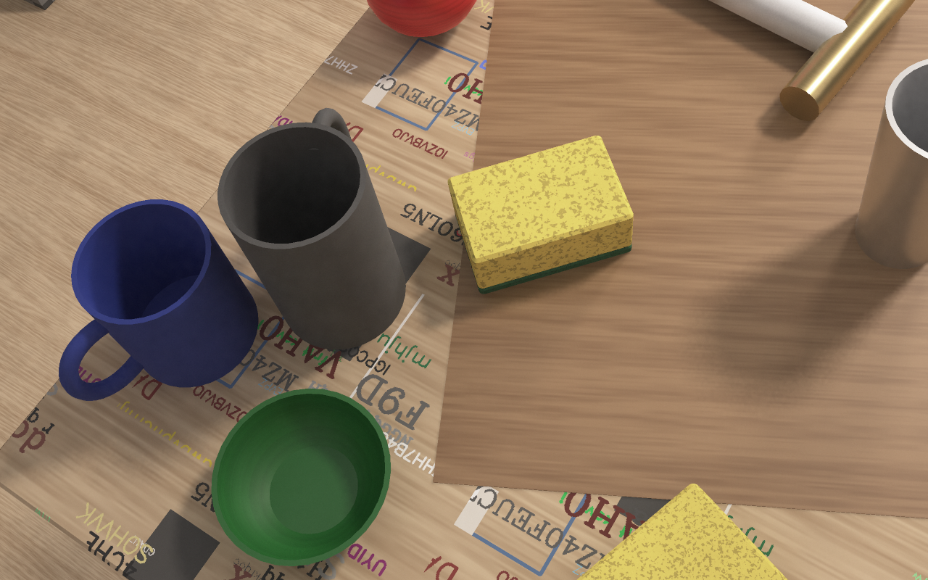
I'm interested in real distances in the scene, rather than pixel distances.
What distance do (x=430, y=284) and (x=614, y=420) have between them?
5.35 inches

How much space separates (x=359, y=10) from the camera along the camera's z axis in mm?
1727

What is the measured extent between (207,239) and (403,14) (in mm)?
211

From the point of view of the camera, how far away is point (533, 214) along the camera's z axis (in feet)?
1.843

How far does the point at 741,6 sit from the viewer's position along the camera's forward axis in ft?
2.113

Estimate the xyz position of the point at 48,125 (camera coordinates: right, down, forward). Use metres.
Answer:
(-0.697, -0.276, 1.688)

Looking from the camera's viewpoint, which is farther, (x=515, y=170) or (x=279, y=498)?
(x=515, y=170)

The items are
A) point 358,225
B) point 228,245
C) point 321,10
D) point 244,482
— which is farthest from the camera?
point 321,10

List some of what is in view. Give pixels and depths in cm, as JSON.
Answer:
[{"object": "mug", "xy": [145, 282], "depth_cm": 59.5}]

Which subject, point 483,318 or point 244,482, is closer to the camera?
point 244,482

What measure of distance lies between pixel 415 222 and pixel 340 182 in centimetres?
7.4

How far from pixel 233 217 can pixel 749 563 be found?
0.303m

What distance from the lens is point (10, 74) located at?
1.755m

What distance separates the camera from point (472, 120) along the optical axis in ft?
2.126

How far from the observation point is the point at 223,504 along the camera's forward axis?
20.35 inches

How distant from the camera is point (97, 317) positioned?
0.513 metres

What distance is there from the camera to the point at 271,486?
0.542 m

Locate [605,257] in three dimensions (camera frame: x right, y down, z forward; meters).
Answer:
(0.082, -0.019, 0.585)
